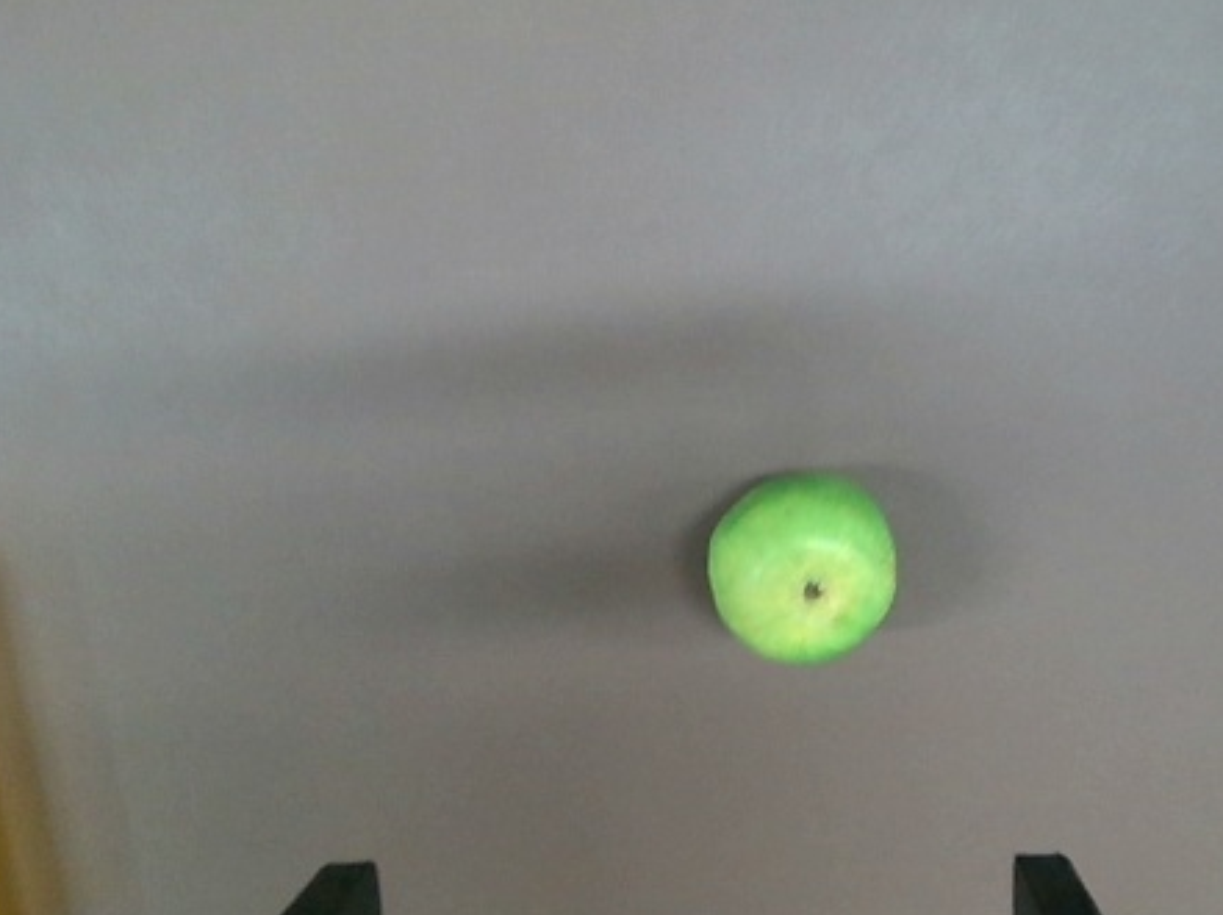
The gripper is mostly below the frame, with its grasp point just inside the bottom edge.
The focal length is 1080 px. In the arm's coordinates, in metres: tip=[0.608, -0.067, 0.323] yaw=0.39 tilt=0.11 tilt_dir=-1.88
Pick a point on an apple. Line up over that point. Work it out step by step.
Apple: pixel (802, 558)
Where the gripper would land: (784, 499)
Offset right in the image ≈ 0.008 m
Offset up in the image ≈ -0.020 m
Image right, in the arm's axes = (cos(yaw), sin(yaw)) = (cos(0.39), sin(0.39)) = (0.925, 0.380)
Image up, in the arm's axes = (-sin(yaw), cos(yaw)) = (-0.380, 0.925)
Move = offset right * image right + offset up * image up = 0.008 * (0.925, 0.380) + (-0.020) * (-0.380, 0.925) = (0.015, -0.015) m
Target = tip + move = (0.608, -0.067) + (0.015, -0.015) = (0.623, -0.082) m
Distance to move = sqrt(0.015^2 + (-0.015)^2) = 0.021 m
Already lined up (within 0.02 m)? 0.021 >= 0.02, so no
